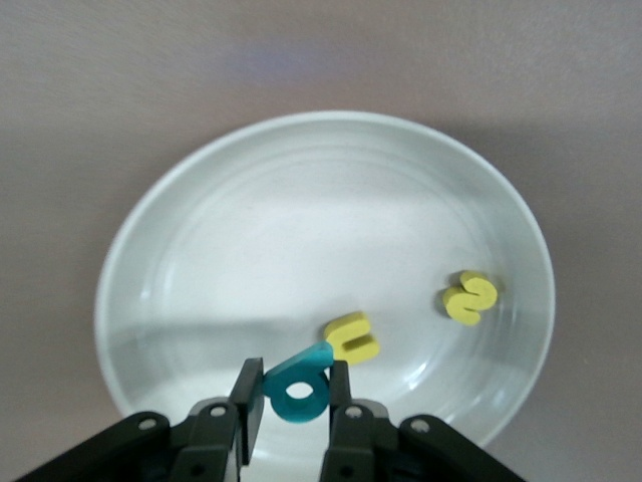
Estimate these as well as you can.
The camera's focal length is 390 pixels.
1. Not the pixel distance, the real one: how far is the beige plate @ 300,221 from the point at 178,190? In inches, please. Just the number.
2.1
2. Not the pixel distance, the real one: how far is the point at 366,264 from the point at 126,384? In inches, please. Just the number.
4.7
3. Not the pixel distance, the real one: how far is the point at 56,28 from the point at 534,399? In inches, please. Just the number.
11.5
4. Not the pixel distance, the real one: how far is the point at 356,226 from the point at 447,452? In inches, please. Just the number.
3.9
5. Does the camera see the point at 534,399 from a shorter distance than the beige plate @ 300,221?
No.
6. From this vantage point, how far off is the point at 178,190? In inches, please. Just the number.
5.8
